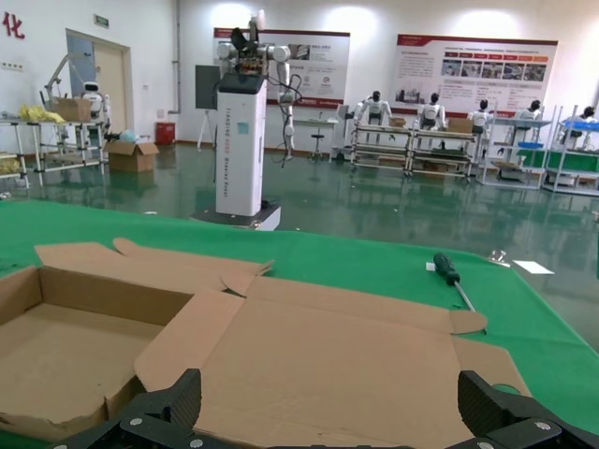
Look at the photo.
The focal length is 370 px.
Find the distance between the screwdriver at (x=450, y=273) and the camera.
about 0.64 m
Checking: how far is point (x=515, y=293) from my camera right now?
about 0.62 m
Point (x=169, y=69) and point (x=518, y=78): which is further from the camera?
point (x=169, y=69)
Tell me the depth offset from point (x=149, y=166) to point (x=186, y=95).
about 1.50 m
